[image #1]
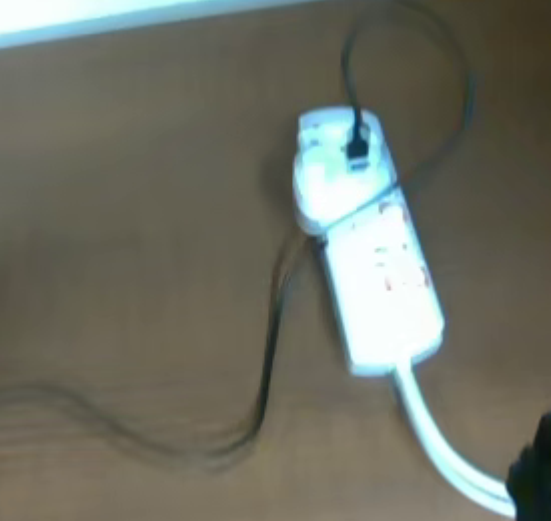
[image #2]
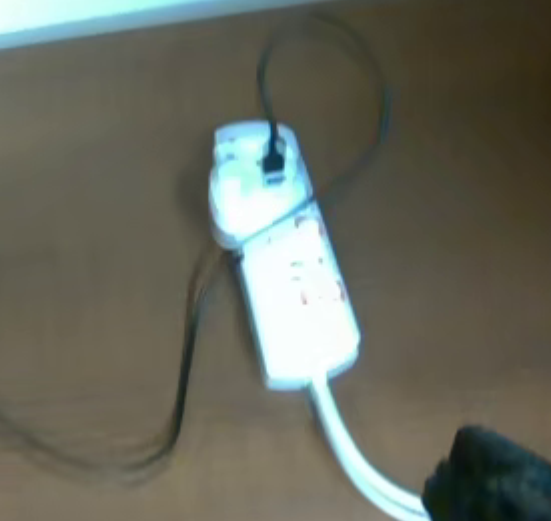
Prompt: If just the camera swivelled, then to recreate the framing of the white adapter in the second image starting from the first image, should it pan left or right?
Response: Right

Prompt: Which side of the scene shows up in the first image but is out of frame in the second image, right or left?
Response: Left

